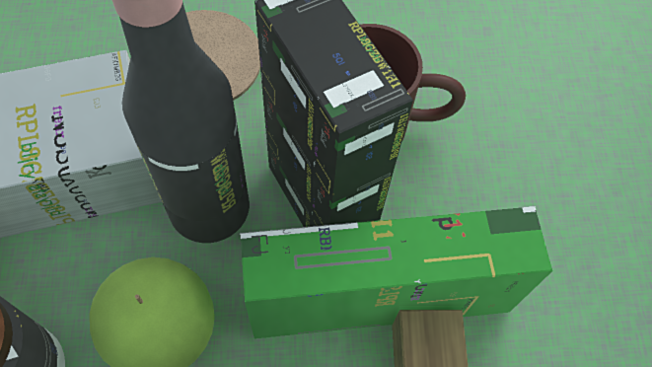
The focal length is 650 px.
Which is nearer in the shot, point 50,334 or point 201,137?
point 201,137

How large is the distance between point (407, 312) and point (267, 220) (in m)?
0.129

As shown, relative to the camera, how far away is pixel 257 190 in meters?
0.489

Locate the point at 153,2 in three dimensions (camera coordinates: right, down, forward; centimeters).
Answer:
(-7.2, -7.5, 27.3)

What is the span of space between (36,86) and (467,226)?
300 millimetres

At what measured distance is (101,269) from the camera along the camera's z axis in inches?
17.97

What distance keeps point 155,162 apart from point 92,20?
0.814 feet

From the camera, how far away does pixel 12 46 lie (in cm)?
54.1

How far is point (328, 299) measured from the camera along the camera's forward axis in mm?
376

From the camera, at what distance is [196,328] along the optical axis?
387 millimetres

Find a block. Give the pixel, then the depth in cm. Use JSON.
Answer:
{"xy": [429, 347], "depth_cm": 40.0}

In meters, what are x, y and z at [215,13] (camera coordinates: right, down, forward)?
(-0.094, -0.145, 0.560)

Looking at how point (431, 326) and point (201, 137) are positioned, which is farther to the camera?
point (431, 326)

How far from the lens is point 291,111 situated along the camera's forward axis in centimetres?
36.7

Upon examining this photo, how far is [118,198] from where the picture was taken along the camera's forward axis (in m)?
0.460

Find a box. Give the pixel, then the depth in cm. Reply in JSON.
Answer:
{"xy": [12, 151], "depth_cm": 42.1}

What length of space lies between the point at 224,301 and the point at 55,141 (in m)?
0.154

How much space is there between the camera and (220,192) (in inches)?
16.08
